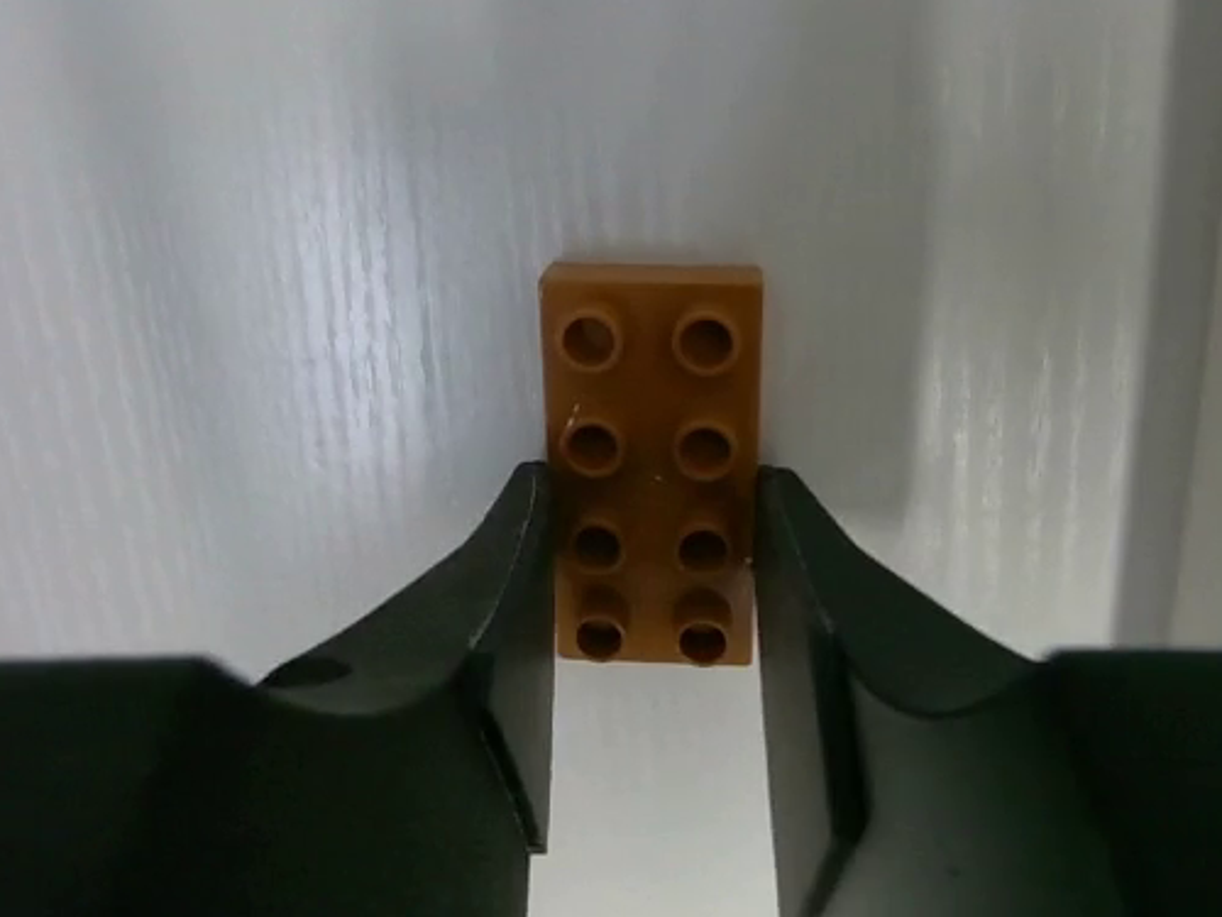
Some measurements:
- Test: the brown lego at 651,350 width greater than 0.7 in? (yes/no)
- Yes
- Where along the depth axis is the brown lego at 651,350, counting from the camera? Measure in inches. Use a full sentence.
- As far as I can tell, the brown lego at 651,350 is 5.3 in from the camera.
